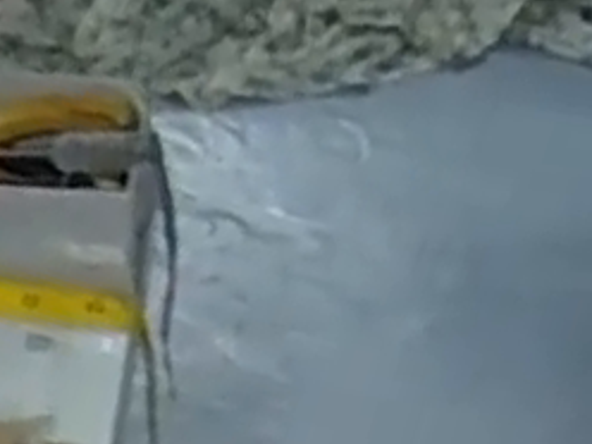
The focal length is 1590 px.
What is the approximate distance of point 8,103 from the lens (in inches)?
27.76

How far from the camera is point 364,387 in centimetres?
201.2

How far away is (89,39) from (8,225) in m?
1.97

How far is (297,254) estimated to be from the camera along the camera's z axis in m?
2.17

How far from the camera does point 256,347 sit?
1.97 m

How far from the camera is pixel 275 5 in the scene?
279.8 cm

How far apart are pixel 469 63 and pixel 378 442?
1058 mm

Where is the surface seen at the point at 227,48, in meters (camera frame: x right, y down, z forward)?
(-0.115, -0.292, 2.684)

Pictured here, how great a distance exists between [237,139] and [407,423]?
0.70 m

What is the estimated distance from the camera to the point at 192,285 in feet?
6.61

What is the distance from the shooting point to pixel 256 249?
2136 mm

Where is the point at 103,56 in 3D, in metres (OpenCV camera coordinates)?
(-0.310, -0.267, 2.553)

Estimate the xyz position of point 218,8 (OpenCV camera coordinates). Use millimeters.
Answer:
(-133, -364, 2709)

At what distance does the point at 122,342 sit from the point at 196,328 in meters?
1.33

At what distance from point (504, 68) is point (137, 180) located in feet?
7.13

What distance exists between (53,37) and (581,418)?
43.07 inches

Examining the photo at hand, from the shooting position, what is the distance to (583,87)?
274.1 cm

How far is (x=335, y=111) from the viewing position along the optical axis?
2631mm
